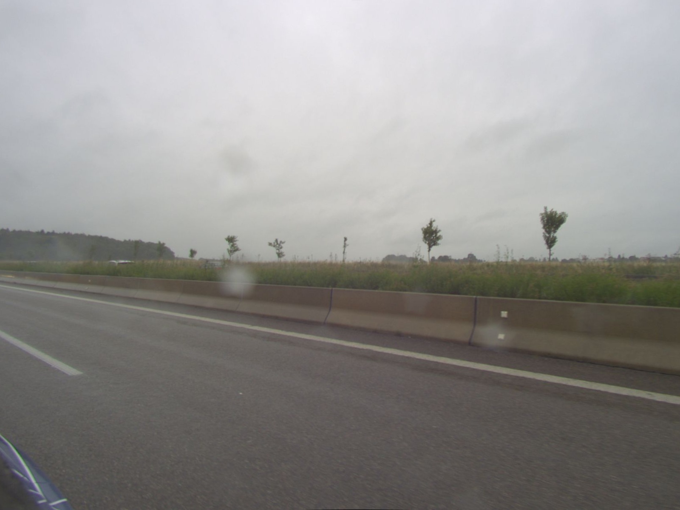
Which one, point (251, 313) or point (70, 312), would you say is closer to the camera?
point (251, 313)

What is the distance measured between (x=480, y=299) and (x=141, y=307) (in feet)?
36.3

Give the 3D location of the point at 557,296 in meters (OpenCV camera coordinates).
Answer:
(3.62, 0.68, 6.88)

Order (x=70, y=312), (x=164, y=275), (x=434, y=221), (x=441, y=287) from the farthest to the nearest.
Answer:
(x=434, y=221) → (x=164, y=275) → (x=70, y=312) → (x=441, y=287)

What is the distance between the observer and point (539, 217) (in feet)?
98.8

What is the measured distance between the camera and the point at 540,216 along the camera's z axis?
30.1 m

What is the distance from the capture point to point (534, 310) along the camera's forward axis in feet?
21.2

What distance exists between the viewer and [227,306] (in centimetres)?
1218

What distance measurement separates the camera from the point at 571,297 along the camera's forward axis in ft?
21.8

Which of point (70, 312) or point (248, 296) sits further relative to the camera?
point (70, 312)

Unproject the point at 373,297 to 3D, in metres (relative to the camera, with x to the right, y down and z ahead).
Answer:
(0.70, 0.85, 8.72)

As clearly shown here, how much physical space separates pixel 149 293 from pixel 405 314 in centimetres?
1135

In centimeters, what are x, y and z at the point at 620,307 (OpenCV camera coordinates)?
(388, 70, 569)

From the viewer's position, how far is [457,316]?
7.39 metres

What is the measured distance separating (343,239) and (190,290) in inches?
1186

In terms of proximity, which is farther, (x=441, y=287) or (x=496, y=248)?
(x=441, y=287)

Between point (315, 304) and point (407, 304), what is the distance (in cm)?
263

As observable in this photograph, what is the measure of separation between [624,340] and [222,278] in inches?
419

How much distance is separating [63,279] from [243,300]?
16413mm

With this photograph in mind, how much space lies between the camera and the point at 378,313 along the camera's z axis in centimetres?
857

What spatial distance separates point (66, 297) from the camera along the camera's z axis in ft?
61.0

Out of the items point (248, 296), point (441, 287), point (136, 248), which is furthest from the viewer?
point (136, 248)

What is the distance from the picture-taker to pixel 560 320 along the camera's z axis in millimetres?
6139
